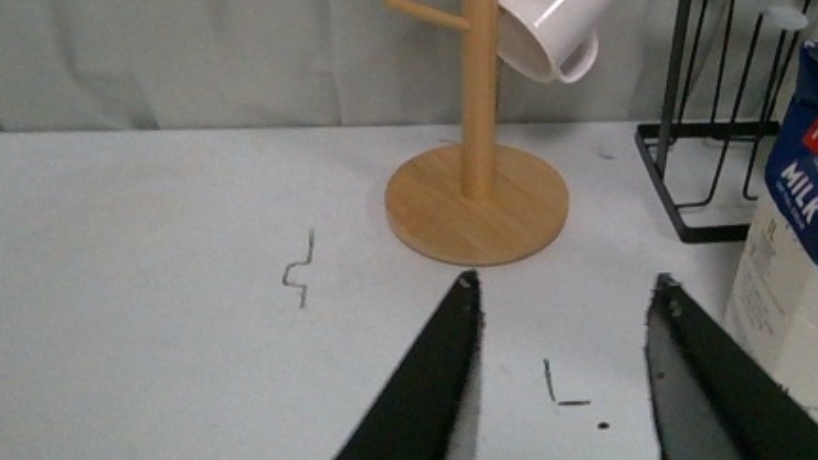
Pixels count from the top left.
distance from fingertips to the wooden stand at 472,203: 40.7cm
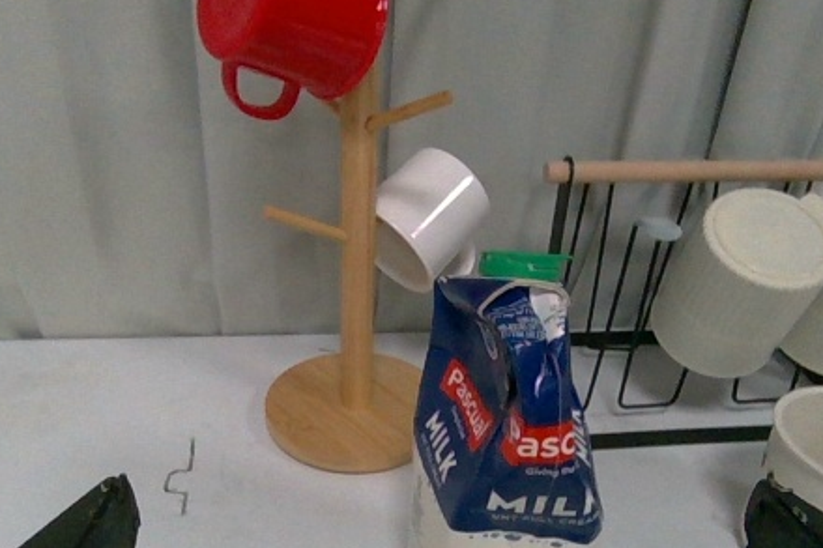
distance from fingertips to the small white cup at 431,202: 37.0cm
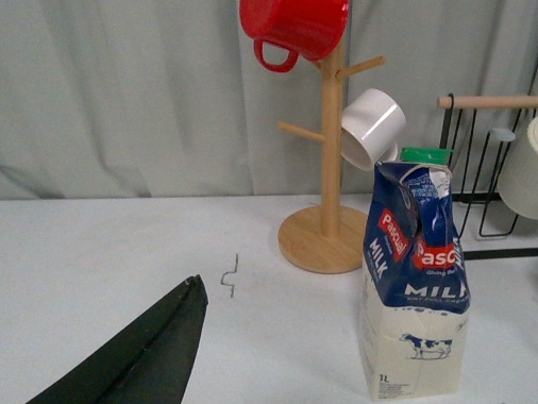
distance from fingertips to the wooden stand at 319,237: 41.1cm
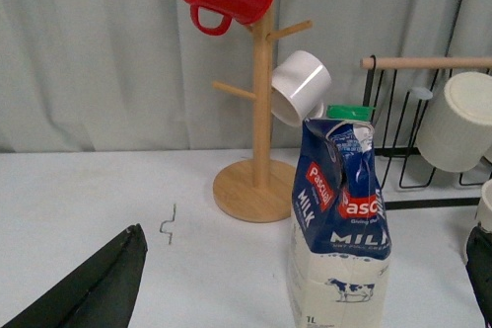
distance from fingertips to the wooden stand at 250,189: 41.0cm
